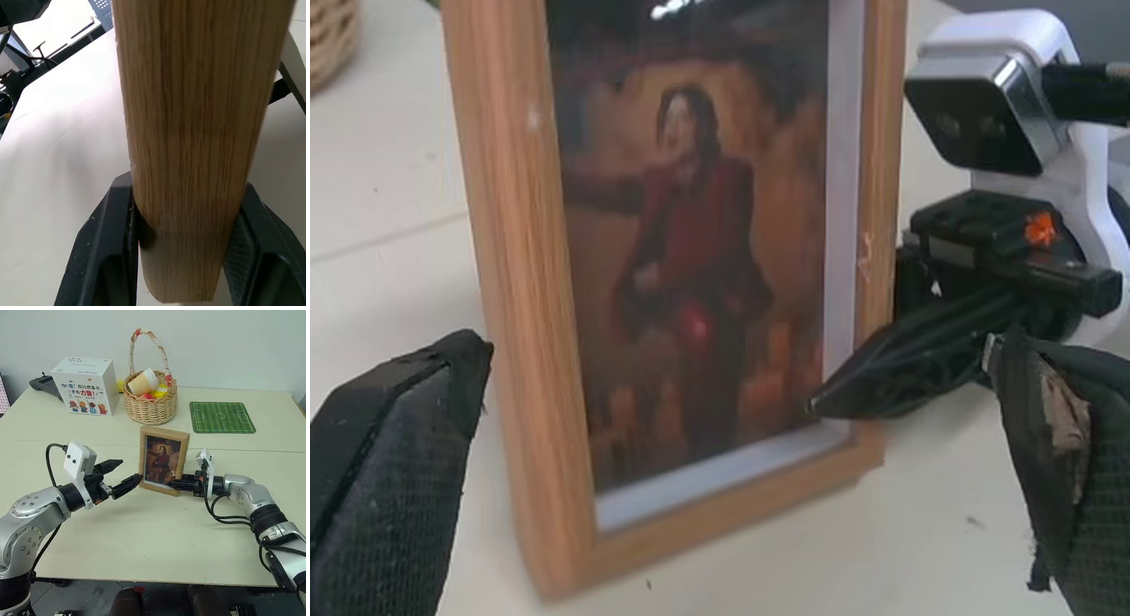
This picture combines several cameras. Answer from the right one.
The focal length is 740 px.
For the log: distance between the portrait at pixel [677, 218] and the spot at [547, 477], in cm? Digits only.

7.3

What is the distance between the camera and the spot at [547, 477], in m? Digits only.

0.181

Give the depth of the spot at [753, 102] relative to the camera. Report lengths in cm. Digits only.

19.2

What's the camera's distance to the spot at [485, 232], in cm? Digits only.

16.4

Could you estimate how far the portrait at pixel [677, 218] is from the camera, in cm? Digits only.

19.0

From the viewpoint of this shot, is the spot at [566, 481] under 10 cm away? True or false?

false

